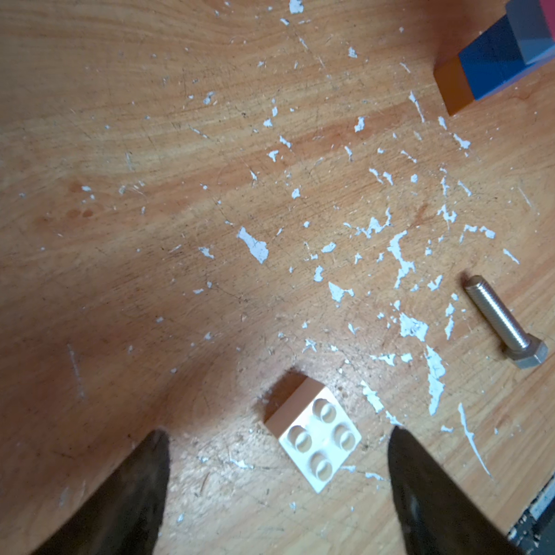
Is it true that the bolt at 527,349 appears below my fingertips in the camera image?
no

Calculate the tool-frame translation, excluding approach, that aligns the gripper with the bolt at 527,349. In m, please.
right by 0.167 m, down by 0.051 m

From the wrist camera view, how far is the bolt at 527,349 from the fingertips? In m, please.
0.201 m

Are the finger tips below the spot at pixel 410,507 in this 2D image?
no

